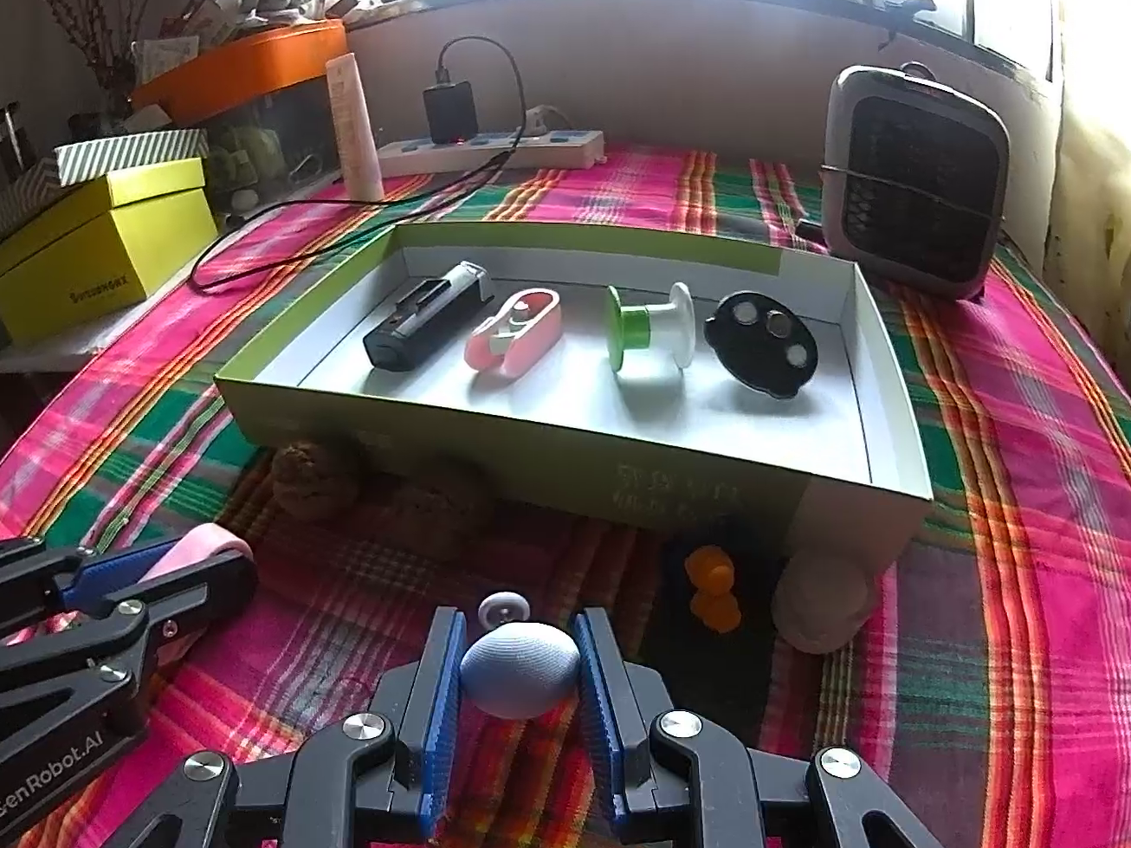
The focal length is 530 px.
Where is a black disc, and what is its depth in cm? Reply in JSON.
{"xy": [761, 343], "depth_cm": 18.0}
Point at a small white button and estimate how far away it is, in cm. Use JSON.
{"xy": [503, 607], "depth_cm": 12.0}
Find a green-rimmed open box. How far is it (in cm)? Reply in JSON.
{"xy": [432, 235], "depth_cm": 26.0}
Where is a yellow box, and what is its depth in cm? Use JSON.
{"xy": [103, 256], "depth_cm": 33.7}
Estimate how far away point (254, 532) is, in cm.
17.4
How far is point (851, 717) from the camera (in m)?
0.11
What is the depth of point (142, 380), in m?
0.27
